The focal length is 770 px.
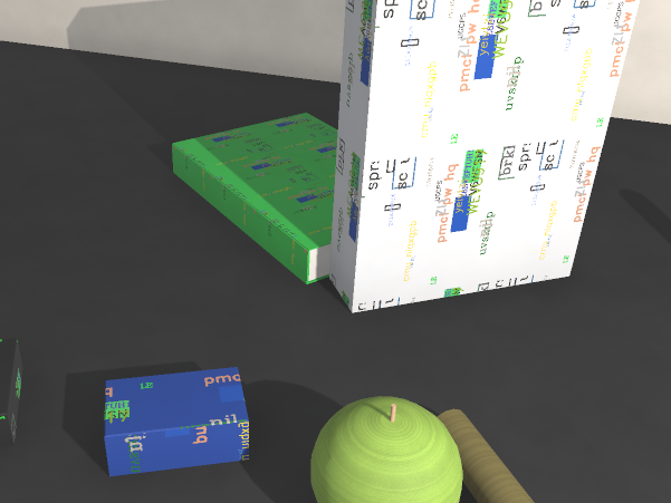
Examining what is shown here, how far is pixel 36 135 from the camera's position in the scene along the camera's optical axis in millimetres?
854

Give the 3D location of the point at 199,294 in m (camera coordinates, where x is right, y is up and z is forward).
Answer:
(-0.108, -0.035, 0.605)

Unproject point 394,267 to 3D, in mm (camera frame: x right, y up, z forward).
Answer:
(44, -12, 586)

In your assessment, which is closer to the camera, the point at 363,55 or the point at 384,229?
the point at 363,55

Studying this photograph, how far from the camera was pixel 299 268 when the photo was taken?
628 mm

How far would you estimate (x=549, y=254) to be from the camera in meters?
0.637

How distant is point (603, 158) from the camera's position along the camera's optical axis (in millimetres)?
870

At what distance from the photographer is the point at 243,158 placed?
2.456 feet

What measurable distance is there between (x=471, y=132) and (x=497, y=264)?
0.410 feet

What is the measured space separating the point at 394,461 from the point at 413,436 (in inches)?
0.68

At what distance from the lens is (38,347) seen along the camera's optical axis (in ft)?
1.763

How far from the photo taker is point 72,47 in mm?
1128

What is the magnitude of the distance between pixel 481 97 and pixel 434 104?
1.39 inches

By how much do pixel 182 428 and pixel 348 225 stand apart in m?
0.208

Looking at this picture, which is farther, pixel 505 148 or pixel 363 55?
pixel 505 148

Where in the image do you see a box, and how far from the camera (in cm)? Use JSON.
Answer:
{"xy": [175, 421], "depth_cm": 43.9}

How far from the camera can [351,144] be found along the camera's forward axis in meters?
0.547
